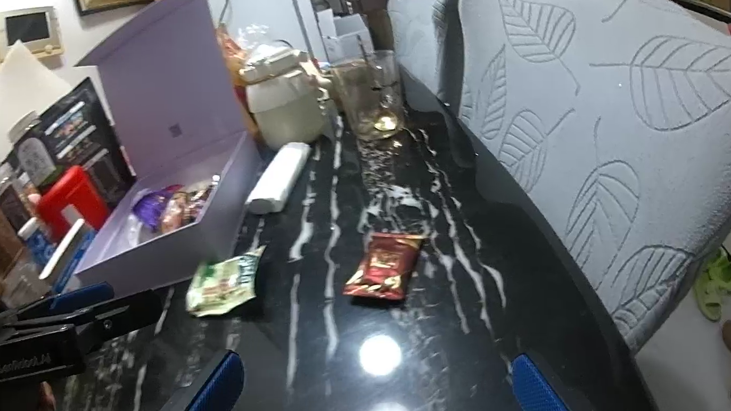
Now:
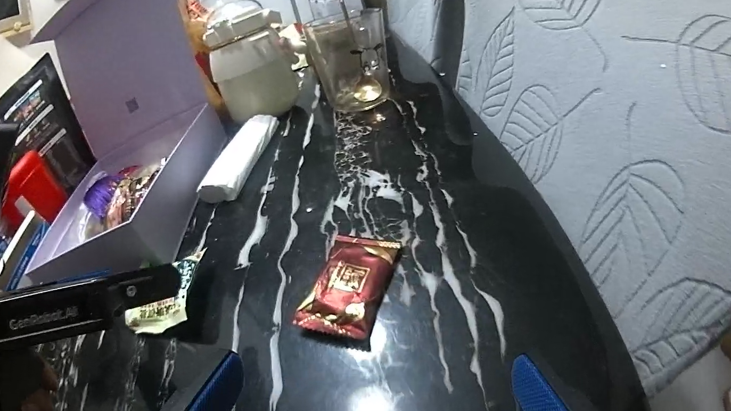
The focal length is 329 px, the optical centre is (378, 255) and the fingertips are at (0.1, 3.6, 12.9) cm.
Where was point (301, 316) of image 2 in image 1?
[350, 288]
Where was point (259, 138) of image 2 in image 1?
[296, 161]
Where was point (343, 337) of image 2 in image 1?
[384, 299]
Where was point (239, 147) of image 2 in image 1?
[279, 169]
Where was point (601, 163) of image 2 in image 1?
[577, 168]
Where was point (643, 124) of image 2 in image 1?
[606, 134]
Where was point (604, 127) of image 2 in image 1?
[578, 140]
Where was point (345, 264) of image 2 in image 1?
[382, 250]
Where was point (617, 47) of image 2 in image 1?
[586, 73]
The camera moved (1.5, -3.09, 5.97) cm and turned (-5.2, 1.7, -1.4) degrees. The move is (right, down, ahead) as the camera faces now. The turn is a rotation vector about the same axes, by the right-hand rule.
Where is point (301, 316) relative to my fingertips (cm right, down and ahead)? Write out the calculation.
In image 1: (350, 288)
Lens distortion: small
Without the rotation = (350, 288) rotated by (5.2, -1.7, 1.4) degrees = (340, 257)
Disparity in y = 257 - 316 = -59 px
Pixels from centre = 257 - 255 = 2 px
Depth = (focal length · move down - pixels from centre · move ahead) / disparity = (329 · (-3.09) - 2 · 5.97) / (-59) = (-1016.61 - 11.94) / (-59) = -1028.55 / (-59) = 17.4 cm
Right of the camera ≈ -4.3 cm
Down from the camera ≈ 3.4 cm
Offset = (right, down, depth) - fingertips = (-4.3, 3.4, 17.4) - (0.1, 3.6, 12.9) = (-4.4, -0.2, 4.5) cm
Is that point where the fingertips would close? no
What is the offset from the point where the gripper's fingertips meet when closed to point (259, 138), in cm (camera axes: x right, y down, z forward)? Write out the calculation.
In image 1: (296, 161)
Lens distortion: too large to triangulate
Estimated depth ≈ 30.8 cm
Right of the camera ≈ -12.3 cm
Down from the camera ≈ -12.0 cm
Offset = (right, down, depth) - fingertips = (-12.3, -12.0, 30.8) - (0.1, 3.6, 12.9) = (-12.4, -15.6, 17.9) cm
Is that point where the fingertips would close? no
